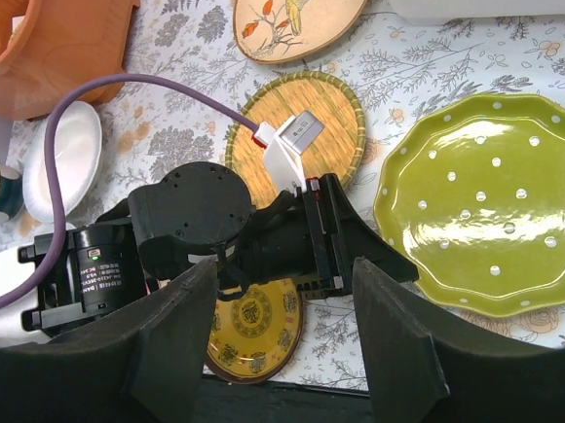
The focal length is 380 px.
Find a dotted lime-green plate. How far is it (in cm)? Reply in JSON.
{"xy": [487, 198], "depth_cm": 33.8}
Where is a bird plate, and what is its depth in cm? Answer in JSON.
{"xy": [285, 19], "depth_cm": 49.2}
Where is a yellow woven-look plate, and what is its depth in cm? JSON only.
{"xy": [314, 91], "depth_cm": 44.1}
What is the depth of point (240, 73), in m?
0.525
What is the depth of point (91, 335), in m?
0.076
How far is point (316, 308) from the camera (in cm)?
40.3
